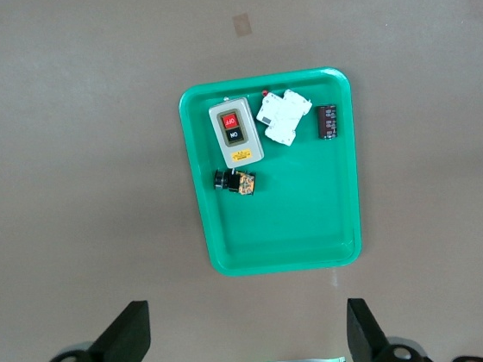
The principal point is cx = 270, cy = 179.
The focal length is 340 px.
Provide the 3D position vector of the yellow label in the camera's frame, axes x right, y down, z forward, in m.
-0.043, -0.038, 0.518
